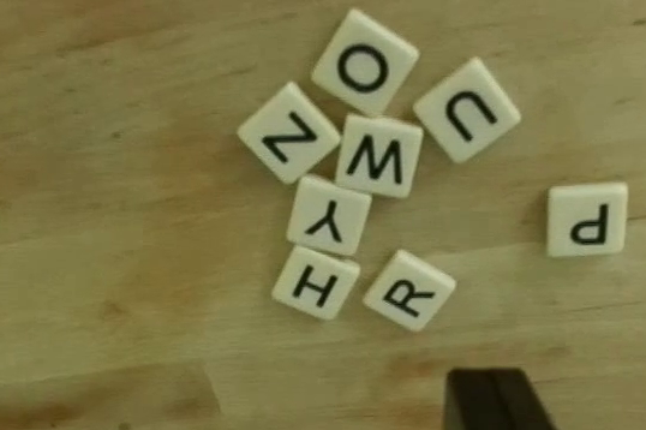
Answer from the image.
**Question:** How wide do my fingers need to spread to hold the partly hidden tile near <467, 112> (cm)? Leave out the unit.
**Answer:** 2

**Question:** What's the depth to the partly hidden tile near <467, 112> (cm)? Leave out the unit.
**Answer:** 21

